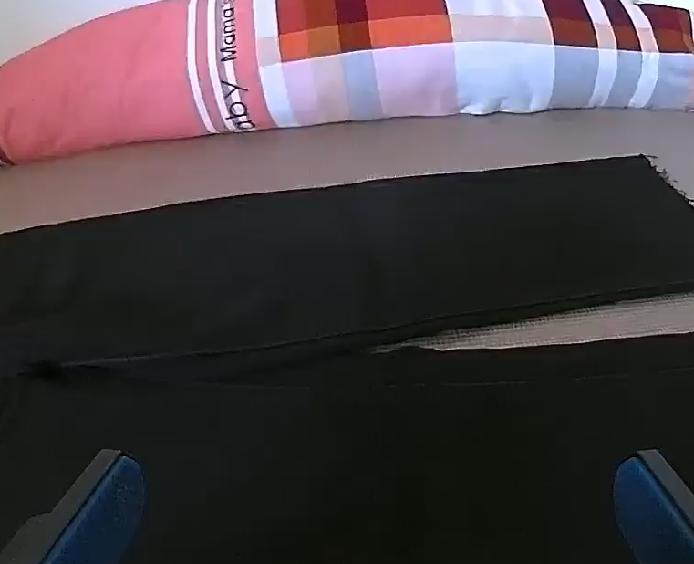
Q: How much more remote from the camera is point (593, 5) than point (172, 539)?
A: 26.6 centimeters
Q: I want to know how far point (369, 173) is from the camera.
A: 49.1 centimeters
Q: distance from camera to point (285, 155)?
A: 53.8 centimeters
